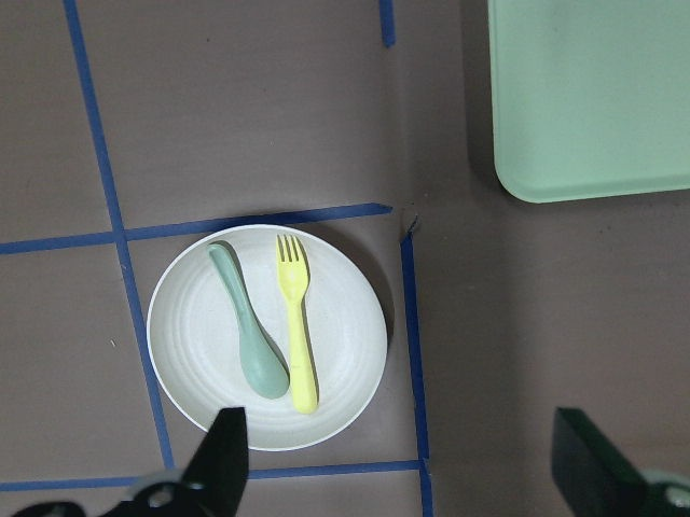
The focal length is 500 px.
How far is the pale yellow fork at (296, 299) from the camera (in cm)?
44.9
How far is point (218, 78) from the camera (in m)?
0.395
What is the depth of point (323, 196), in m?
0.414
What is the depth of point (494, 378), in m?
0.441
